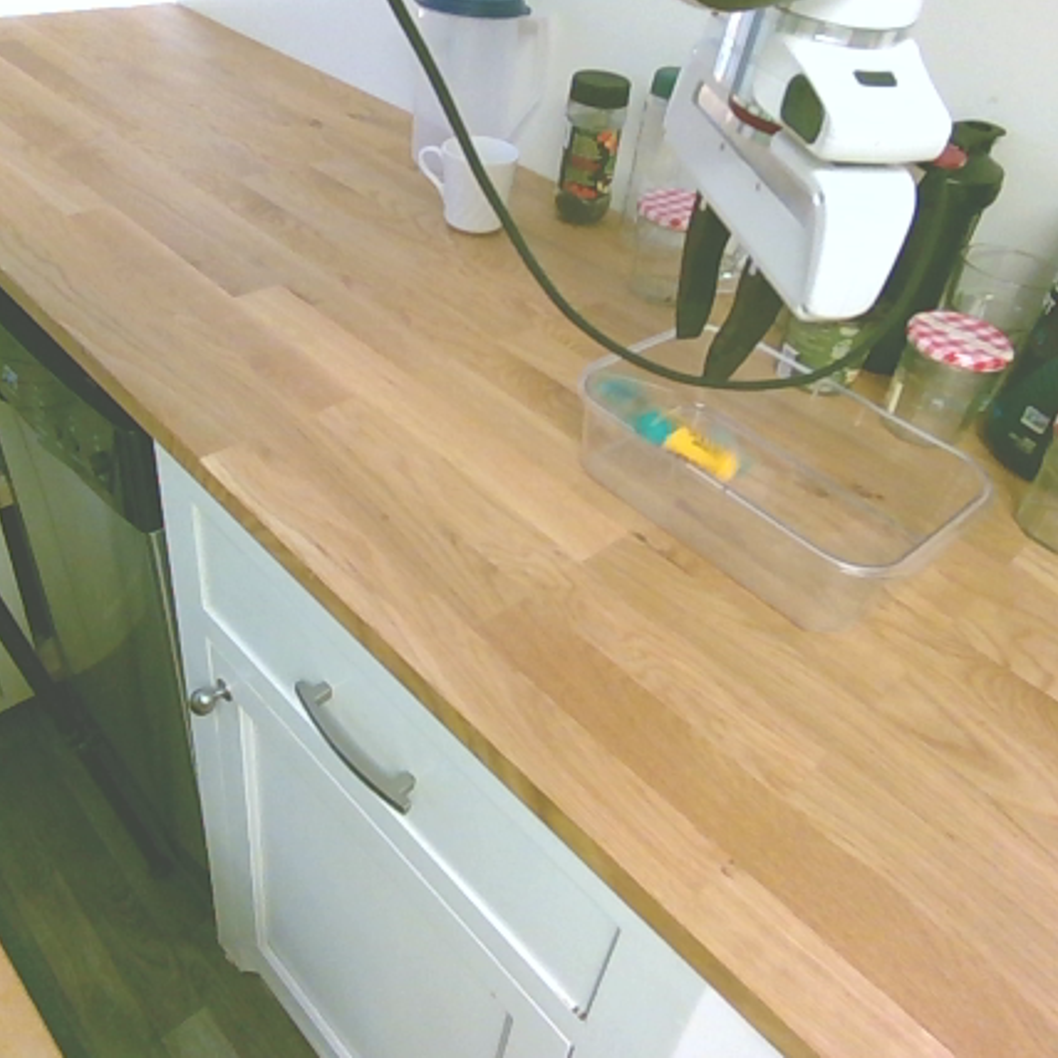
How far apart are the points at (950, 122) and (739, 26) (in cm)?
10.8
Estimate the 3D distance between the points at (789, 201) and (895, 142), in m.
0.06
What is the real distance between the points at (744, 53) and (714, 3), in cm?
8.3
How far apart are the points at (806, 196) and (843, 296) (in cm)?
5.2
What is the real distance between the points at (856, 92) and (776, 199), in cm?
7.1
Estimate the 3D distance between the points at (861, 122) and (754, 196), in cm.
9.3
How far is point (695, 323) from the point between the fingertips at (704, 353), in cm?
2.1
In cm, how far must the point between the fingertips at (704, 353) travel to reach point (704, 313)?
2.5
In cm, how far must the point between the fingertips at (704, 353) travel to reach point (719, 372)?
2.7
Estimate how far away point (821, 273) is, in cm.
46.2
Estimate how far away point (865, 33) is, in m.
0.44
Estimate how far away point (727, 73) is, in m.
0.49
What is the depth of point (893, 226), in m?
0.45
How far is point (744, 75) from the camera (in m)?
0.47
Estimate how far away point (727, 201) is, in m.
0.54
